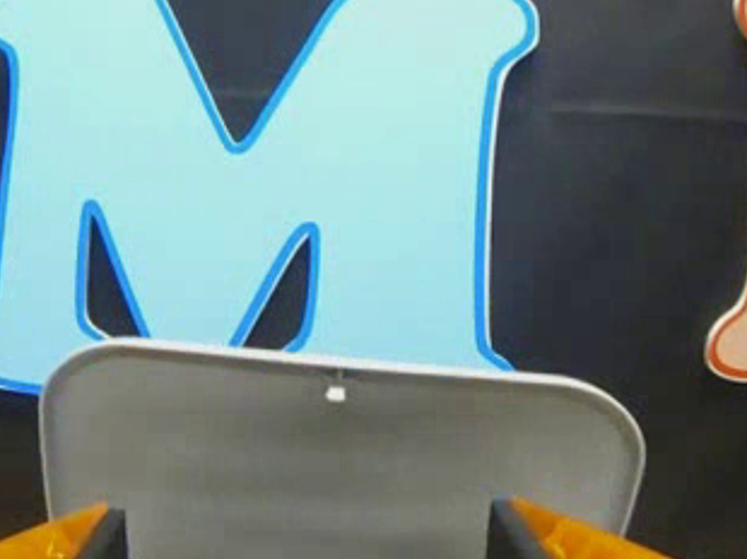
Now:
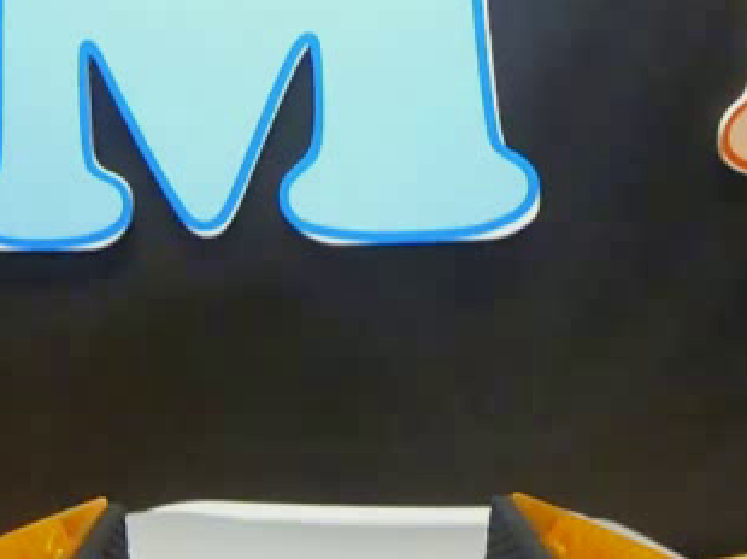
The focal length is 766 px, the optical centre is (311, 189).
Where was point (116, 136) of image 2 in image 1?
[110, 297]
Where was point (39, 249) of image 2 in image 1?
[24, 391]
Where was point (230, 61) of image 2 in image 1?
[229, 240]
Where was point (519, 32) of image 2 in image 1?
[518, 233]
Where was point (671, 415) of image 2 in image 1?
out of view
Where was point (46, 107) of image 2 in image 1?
[45, 258]
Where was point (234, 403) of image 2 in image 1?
hidden
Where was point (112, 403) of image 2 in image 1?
hidden
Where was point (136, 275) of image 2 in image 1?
hidden
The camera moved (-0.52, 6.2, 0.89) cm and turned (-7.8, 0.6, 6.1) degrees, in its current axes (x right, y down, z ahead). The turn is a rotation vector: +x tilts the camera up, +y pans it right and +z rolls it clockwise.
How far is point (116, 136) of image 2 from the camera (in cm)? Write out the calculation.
In image 1: (110, 297)
Lens distortion: too large to triangulate
Estimated depth ~ 45.3 cm
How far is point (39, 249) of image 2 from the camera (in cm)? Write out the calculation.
In image 1: (24, 391)
Lens distortion: too large to triangulate
Estimated depth ~ 46.9 cm
